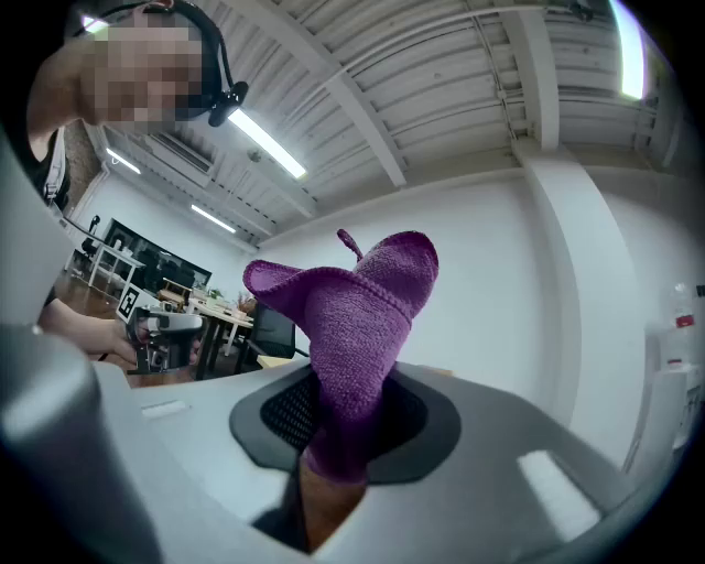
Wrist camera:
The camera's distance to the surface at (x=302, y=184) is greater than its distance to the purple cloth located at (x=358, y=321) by 7.7 feet.
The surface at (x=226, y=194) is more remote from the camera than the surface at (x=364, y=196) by 2.6 feet.
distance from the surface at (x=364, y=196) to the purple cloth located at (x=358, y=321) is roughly 7.6 feet
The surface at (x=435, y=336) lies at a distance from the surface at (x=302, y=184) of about 9.0 feet.
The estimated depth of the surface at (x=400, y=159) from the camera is 5.4 feet.
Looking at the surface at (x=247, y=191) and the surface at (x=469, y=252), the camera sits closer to the surface at (x=469, y=252).
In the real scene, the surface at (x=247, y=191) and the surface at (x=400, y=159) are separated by 9.5 feet, point to point.
